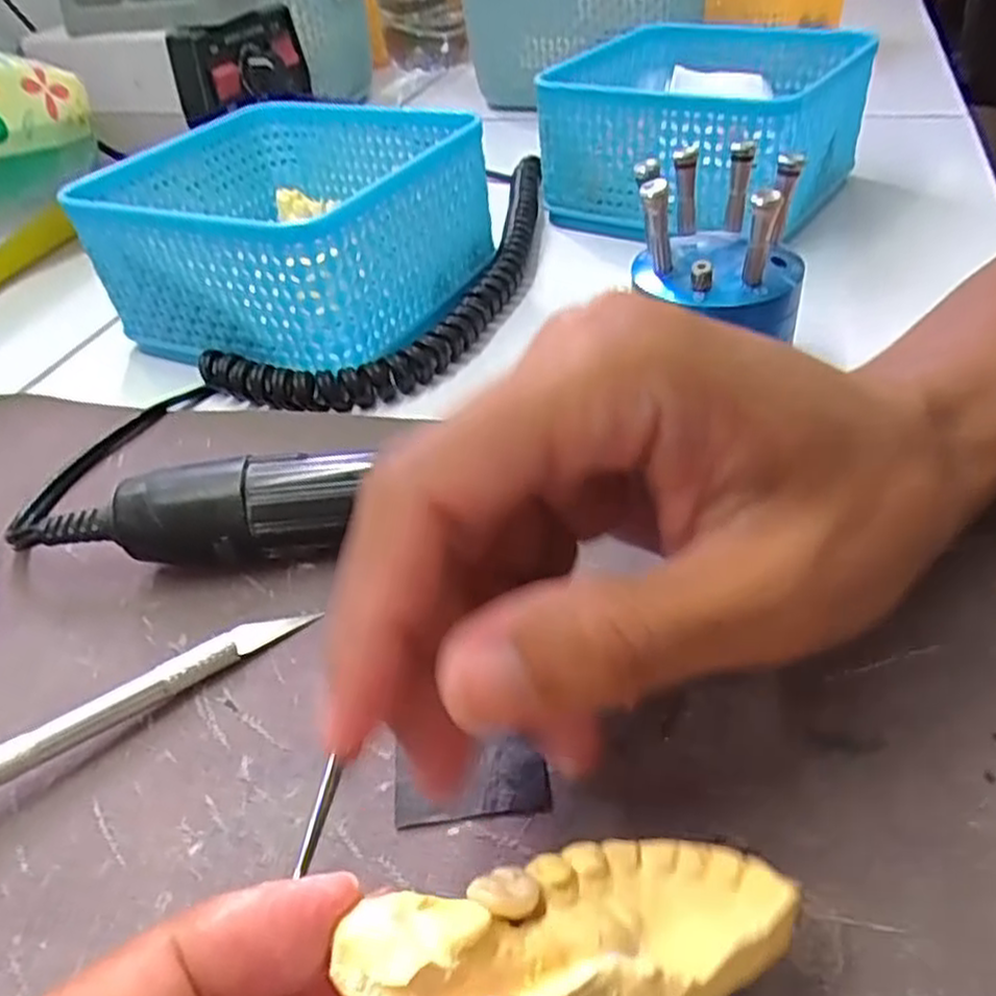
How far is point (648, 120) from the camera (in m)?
0.370
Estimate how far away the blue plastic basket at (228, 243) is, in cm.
34.0
